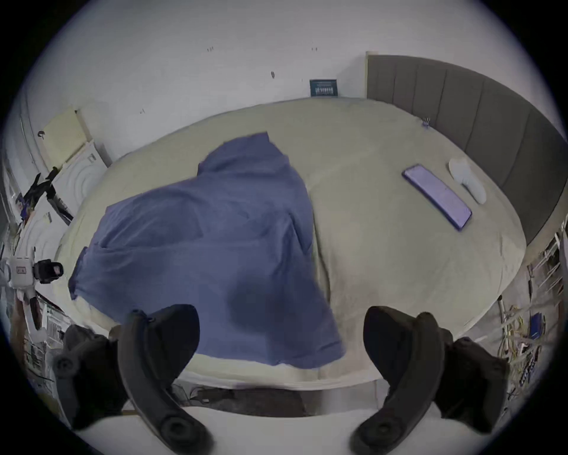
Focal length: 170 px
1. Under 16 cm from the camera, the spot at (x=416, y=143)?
No.
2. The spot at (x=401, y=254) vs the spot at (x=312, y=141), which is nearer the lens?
The spot at (x=401, y=254).
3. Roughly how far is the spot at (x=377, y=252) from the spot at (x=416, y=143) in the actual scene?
~38.3 cm.
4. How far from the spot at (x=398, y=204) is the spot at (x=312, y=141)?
~25.9 cm.
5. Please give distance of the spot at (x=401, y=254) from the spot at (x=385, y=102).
~86.7 cm.
